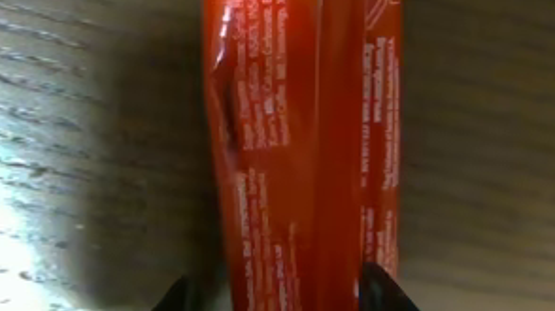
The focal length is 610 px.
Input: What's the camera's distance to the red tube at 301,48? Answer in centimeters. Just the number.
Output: 8.1
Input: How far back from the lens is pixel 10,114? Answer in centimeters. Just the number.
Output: 9.0
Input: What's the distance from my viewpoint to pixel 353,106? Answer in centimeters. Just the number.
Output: 8.7
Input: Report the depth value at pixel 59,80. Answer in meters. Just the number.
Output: 0.090
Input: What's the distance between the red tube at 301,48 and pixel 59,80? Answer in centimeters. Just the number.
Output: 3.7
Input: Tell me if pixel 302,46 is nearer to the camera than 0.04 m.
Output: No.
